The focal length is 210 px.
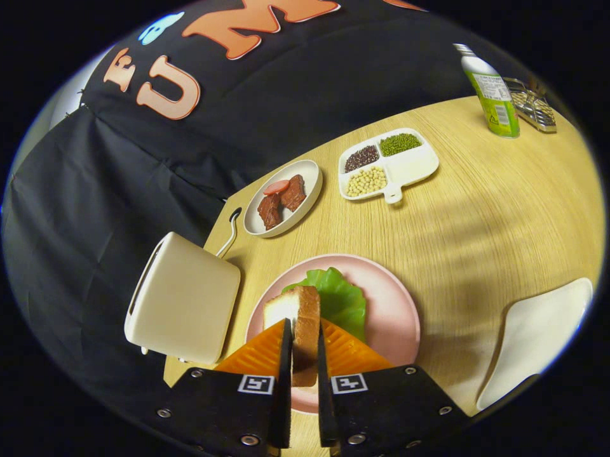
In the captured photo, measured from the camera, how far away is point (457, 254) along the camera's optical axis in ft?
0.519

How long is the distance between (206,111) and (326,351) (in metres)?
0.802

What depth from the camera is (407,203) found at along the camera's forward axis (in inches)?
9.12

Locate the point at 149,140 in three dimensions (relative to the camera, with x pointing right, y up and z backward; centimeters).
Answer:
(-76.2, 51.0, -72.1)

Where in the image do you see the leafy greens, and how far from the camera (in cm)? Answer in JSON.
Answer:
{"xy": [339, 298], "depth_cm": 18.5}

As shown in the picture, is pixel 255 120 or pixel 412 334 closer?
pixel 412 334

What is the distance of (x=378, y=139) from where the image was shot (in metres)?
0.332

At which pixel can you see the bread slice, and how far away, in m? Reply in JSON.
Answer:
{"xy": [303, 330], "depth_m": 0.114}

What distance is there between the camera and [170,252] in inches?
10.01

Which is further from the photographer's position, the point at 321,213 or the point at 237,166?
the point at 237,166

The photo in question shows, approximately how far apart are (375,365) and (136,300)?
28.6 cm

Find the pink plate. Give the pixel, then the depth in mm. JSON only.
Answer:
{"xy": [396, 311], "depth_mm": 152}

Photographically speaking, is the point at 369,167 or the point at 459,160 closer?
the point at 459,160

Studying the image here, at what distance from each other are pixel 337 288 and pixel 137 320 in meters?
0.258

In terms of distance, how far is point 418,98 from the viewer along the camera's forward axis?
357mm

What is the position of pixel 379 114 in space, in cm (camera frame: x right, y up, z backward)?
(19.3, 34.5, -44.4)

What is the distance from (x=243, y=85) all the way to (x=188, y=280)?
597mm

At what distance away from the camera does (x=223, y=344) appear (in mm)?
273

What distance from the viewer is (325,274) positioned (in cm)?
20.5

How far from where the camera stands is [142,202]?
809 mm
